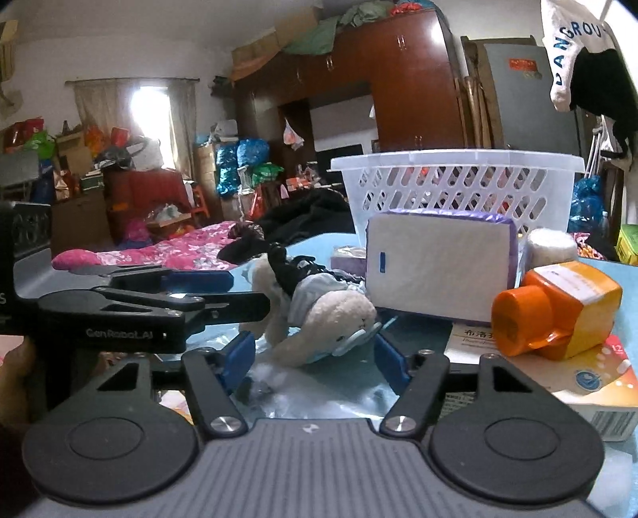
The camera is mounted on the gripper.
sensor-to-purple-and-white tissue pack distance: 166 mm
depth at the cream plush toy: 151 mm
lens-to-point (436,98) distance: 2031 mm
